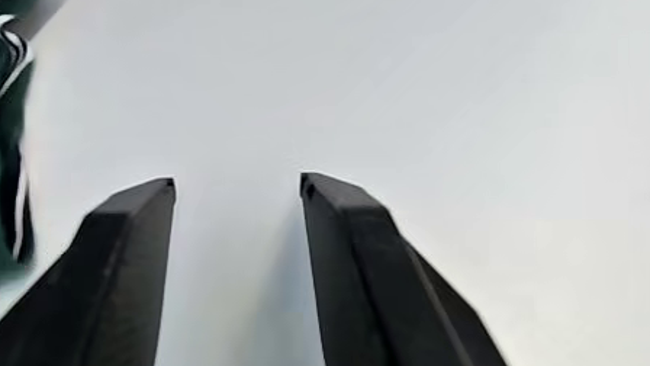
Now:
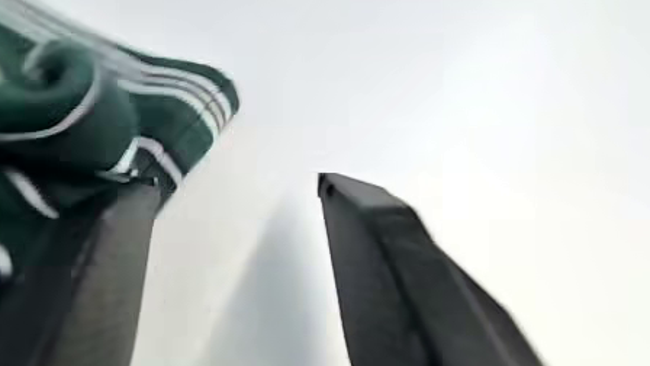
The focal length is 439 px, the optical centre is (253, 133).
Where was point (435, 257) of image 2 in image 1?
on the gripper
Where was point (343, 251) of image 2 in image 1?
on the gripper
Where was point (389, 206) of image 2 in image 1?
on the gripper
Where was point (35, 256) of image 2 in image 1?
on the gripper
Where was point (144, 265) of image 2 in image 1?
on the gripper
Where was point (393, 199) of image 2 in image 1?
on the gripper
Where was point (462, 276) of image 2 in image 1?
on the gripper
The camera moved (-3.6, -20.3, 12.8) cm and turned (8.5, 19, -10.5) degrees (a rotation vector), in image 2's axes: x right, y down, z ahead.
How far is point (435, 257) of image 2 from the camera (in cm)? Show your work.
Same point in image 1: it moves with the camera, so can't triangulate
Depth by eye ≈ 6.7 cm
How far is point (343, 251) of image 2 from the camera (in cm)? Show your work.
Same point in image 1: it moves with the camera, so can't triangulate
Depth by eye ≈ 8.9 cm
